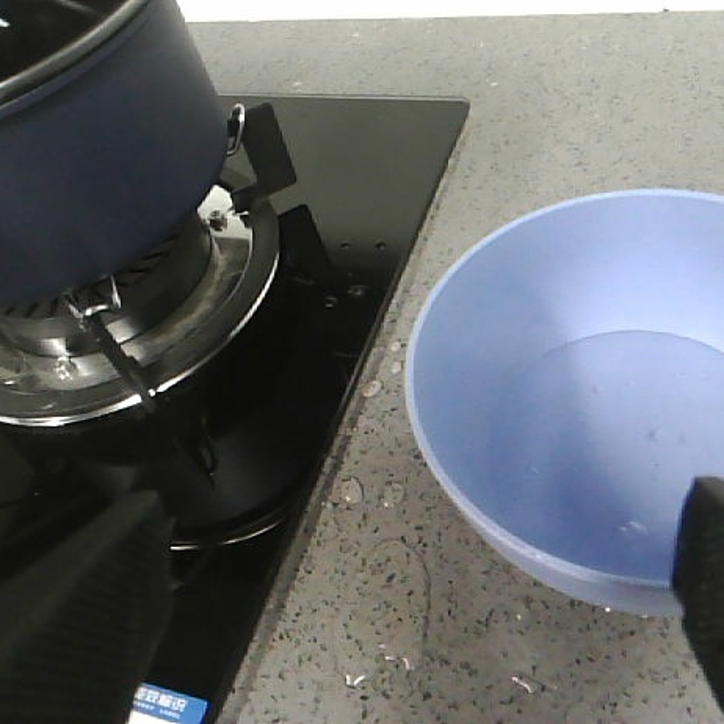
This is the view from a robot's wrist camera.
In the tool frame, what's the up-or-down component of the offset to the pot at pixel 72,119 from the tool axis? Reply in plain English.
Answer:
Aligning the fingers with the pot at pixel 72,119, as seen in the wrist camera, takes a vertical move of 1.8 inches up.
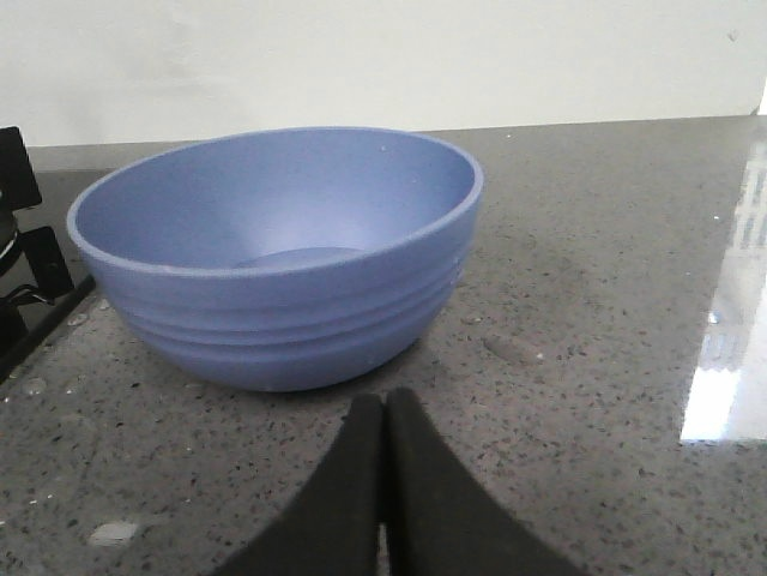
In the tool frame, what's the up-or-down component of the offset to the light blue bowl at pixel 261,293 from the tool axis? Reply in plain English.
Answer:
Aligning the fingers with the light blue bowl, as seen in the wrist camera, takes a vertical move of 0.4 inches up.
